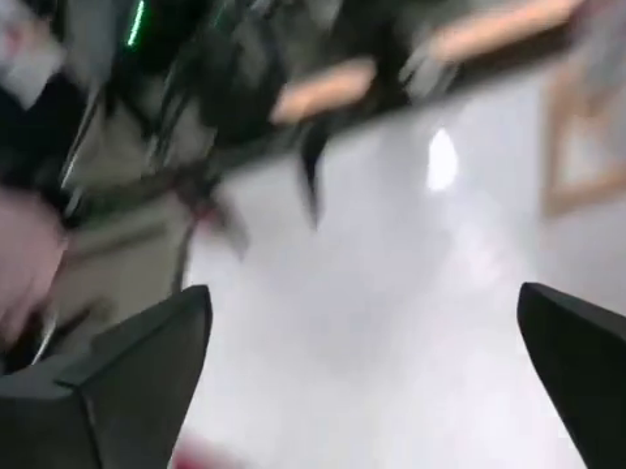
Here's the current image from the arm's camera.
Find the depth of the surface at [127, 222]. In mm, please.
About 2263 mm.
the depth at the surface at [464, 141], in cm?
About 57 cm.
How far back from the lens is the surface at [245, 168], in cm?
About 73 cm.
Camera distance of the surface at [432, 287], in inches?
About 18 in.
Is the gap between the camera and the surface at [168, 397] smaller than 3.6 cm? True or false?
False.
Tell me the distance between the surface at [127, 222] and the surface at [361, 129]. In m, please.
About 1.90 m.
